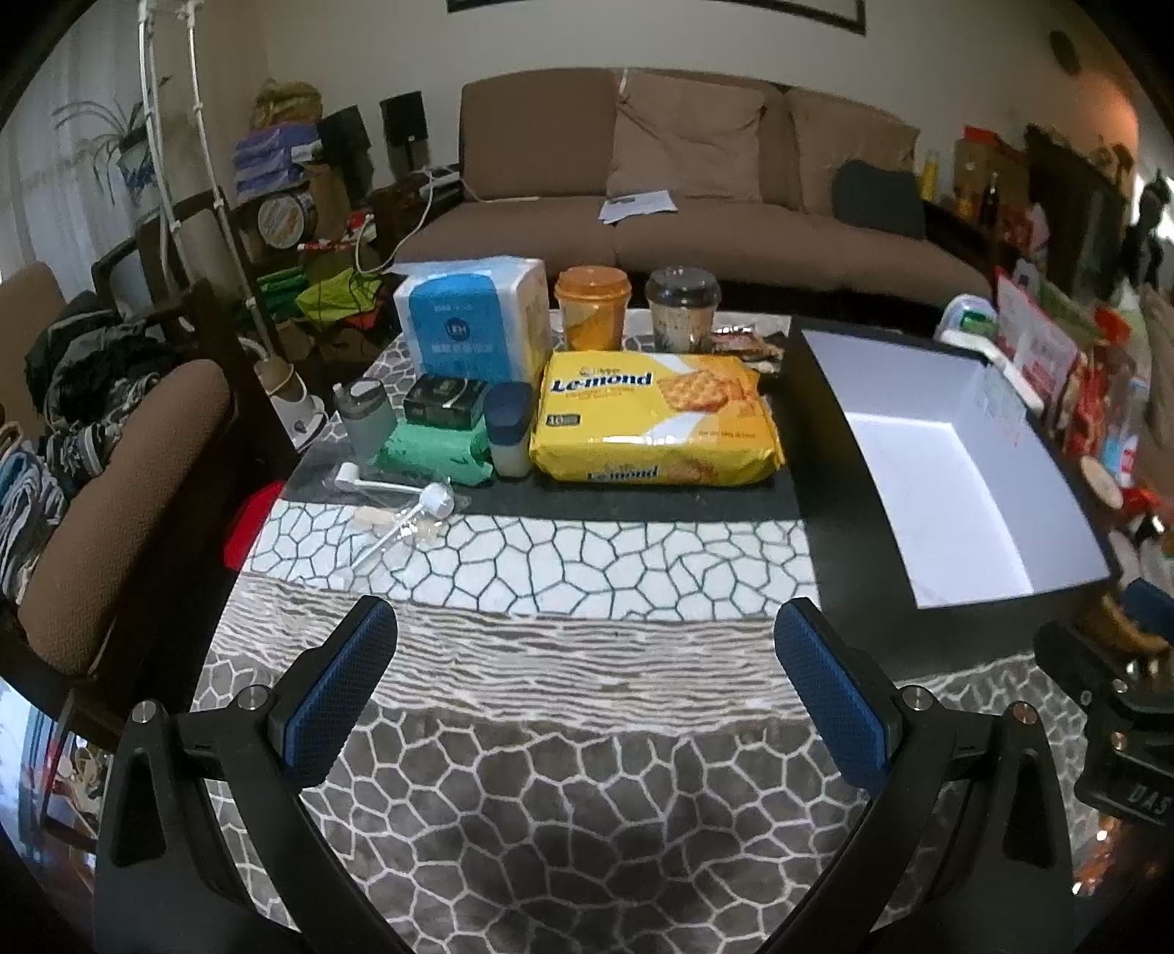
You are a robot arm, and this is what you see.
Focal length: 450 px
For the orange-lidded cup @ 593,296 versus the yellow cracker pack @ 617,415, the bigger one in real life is the yellow cracker pack.
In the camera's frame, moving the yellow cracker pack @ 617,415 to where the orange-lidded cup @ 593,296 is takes 2.0 centimeters left, 12.7 centimeters up and 3.7 centimeters forward.
